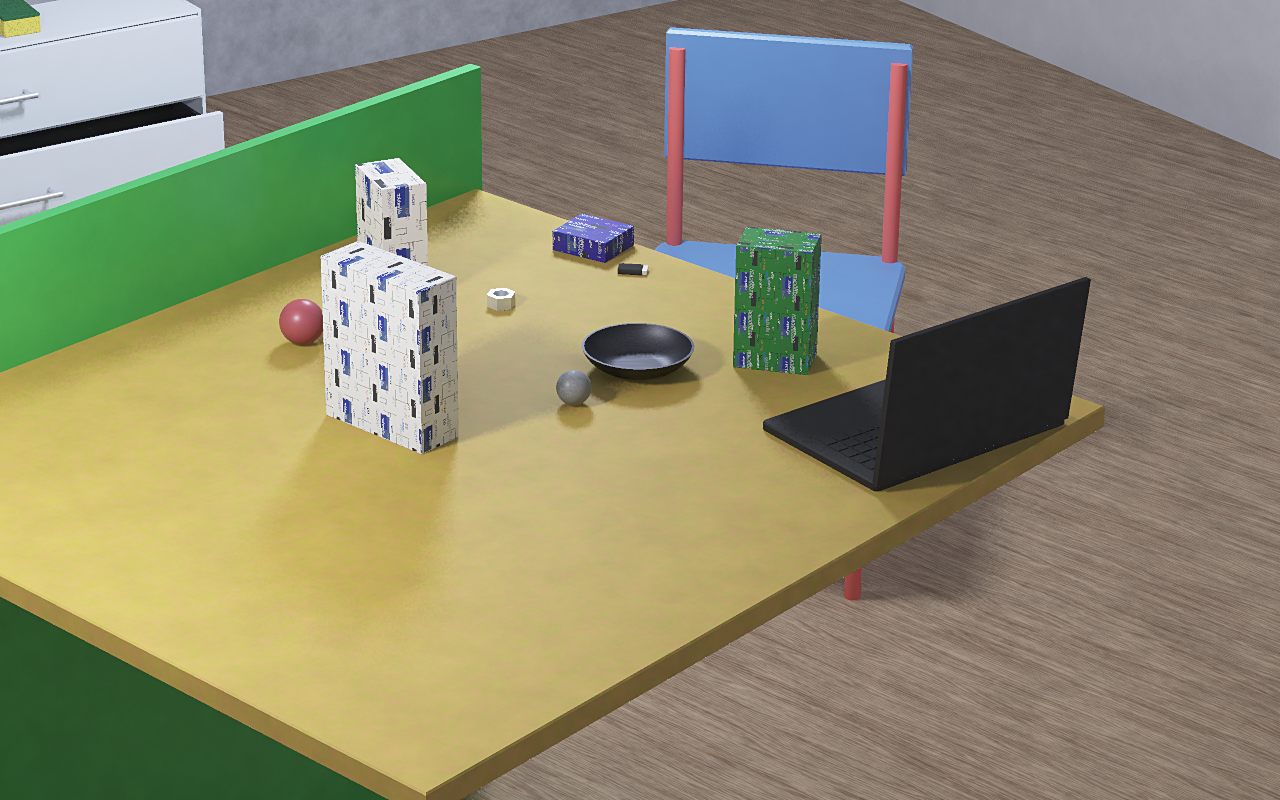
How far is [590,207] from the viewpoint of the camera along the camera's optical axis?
676.0 centimetres

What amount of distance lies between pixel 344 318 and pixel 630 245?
65.3 centimetres

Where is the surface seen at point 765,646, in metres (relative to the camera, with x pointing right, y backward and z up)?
(0.206, -5.022, -0.404)

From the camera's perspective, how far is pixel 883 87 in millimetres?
5186

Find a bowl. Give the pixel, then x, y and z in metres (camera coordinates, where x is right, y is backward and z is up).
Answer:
(637, 350), at (-0.003, -3.774, 0.061)

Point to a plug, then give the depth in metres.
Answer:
(632,269), 4.000 metres

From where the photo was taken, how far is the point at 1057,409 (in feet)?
11.766

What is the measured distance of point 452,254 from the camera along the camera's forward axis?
13.317 ft

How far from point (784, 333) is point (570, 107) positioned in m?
3.698

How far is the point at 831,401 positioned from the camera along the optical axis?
11.921ft

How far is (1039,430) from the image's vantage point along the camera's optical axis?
3.584m

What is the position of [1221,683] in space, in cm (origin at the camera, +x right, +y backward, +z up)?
(93.7, -493.1, -45.7)

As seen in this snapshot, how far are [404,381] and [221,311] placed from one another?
1.551ft

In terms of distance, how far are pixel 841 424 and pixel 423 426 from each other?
0.489 metres

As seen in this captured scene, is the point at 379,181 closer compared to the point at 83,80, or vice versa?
the point at 379,181

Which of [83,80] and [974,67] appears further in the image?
[974,67]

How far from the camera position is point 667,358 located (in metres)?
3.754

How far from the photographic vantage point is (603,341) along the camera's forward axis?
3.767 metres

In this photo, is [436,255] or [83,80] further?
[83,80]
